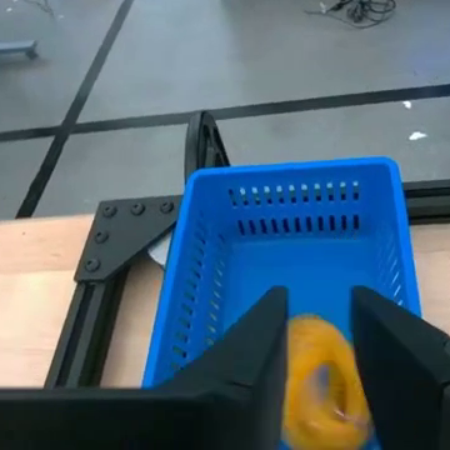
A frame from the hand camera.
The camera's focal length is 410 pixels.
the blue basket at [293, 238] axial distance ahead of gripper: 0.14 m
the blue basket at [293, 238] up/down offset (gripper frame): down: 0.04 m
